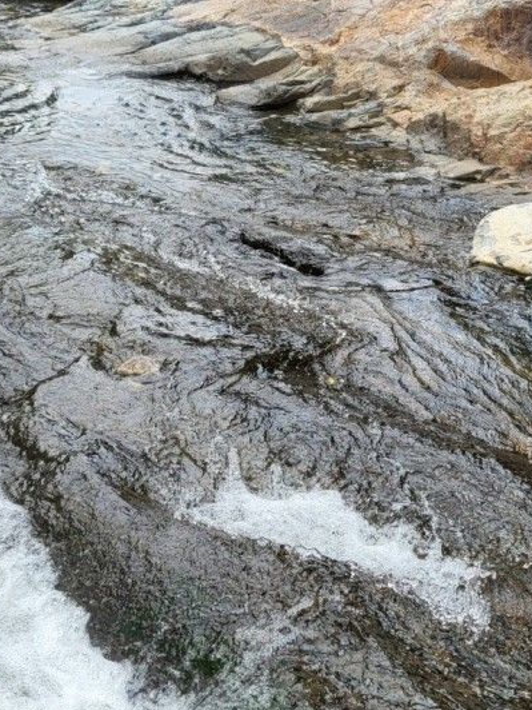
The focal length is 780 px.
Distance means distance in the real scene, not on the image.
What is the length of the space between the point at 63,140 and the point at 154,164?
1.17 meters

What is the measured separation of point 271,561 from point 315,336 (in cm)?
173

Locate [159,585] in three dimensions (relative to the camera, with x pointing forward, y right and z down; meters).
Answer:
(3.04, -0.40, 0.87)

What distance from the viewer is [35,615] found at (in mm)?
2976

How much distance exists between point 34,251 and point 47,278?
465 millimetres

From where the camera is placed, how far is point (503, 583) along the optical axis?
2.93 metres

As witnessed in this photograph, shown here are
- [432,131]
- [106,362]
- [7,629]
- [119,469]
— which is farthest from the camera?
[432,131]

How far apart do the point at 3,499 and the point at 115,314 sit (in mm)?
1608

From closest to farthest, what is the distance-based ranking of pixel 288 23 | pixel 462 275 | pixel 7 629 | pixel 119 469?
1. pixel 7 629
2. pixel 119 469
3. pixel 462 275
4. pixel 288 23

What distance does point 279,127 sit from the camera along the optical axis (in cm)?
845

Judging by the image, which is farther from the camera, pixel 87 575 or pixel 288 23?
pixel 288 23

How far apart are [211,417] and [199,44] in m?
7.87

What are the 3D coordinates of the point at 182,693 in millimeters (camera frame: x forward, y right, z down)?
(2661, -273, 1122)

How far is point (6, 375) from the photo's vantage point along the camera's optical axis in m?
4.22

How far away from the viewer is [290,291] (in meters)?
5.03

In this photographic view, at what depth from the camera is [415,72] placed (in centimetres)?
834

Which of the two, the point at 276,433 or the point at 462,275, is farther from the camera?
the point at 462,275

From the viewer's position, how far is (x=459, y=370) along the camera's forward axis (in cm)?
421

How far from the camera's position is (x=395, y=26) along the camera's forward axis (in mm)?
8964

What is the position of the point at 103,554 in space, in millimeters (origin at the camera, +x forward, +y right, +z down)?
(3189, -639, 789)

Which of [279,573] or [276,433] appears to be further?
[276,433]

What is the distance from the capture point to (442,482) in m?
3.42

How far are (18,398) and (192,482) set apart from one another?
1.13 metres
